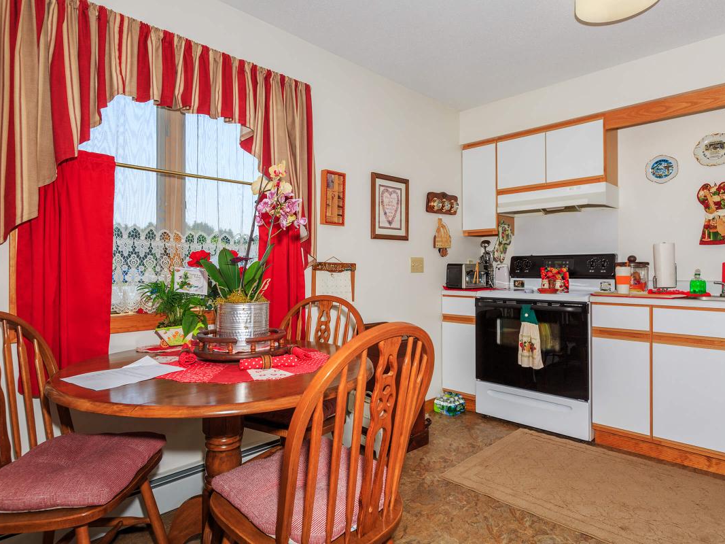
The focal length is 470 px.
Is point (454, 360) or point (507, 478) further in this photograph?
point (454, 360)

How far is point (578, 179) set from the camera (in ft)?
11.0

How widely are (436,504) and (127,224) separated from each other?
6.38 feet

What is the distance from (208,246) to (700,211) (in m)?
3.11

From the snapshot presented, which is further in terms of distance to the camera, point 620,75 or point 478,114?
point 478,114

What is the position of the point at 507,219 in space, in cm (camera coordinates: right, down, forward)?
(122, -44, 397)

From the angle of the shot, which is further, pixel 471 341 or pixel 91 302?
pixel 471 341

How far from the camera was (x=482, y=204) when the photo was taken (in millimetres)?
3907

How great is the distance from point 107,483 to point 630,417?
283 centimetres

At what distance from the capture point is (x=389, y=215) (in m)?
3.39

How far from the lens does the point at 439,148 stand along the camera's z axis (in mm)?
3850

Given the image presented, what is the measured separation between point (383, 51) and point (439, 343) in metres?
2.21

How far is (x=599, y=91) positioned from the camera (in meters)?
3.26

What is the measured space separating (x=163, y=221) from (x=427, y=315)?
2163 mm

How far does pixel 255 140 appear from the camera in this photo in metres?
2.49

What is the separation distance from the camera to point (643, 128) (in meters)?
3.35

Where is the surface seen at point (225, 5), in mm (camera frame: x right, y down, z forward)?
(-722, -1401, 2450)

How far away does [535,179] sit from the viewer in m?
3.58

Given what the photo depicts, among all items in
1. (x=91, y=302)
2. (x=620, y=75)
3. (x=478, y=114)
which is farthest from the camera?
(x=478, y=114)

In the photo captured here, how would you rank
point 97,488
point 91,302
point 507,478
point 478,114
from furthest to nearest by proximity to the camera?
point 478,114 → point 507,478 → point 91,302 → point 97,488

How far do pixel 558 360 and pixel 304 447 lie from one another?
212 centimetres

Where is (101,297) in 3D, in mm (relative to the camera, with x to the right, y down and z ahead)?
(-1109, 108, 1975)

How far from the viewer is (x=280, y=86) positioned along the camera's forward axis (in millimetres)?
2655
